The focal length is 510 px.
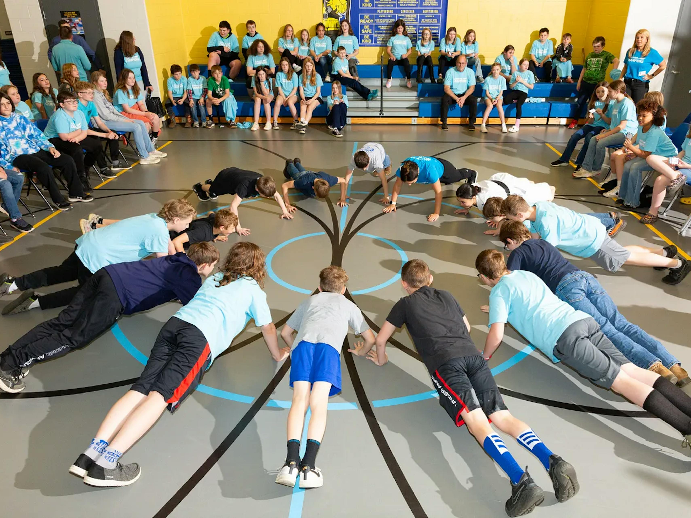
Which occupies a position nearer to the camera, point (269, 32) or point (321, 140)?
point (321, 140)

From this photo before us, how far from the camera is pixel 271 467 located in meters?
3.13

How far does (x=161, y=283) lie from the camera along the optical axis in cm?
400

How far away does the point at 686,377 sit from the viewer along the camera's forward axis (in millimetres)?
3586

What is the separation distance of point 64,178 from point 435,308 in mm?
6525

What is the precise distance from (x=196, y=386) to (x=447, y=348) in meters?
1.74

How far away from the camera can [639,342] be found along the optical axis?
3.73m

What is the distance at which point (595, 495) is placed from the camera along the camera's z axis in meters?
2.91

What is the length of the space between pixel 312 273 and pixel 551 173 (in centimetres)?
476

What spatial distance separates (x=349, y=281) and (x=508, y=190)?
2328 mm

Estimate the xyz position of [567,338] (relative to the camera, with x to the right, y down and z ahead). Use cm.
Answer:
(151, 54, 340)

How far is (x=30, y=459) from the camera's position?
321 centimetres

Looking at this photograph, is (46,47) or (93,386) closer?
(93,386)

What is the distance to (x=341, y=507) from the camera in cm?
287

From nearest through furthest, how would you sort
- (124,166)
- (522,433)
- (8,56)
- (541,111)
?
1. (522,433)
2. (124,166)
3. (541,111)
4. (8,56)

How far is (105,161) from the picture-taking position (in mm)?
8223

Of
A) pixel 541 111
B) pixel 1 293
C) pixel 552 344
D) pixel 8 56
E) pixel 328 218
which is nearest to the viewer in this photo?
pixel 552 344

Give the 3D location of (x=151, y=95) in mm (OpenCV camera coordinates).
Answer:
(-4218, -3561, 11138)

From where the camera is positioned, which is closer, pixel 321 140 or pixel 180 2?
pixel 321 140

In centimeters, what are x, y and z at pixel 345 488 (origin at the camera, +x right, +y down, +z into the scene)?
(0, 135, 298)

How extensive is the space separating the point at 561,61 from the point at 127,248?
1033 centimetres

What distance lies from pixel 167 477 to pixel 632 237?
549cm

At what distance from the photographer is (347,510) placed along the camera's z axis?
285cm
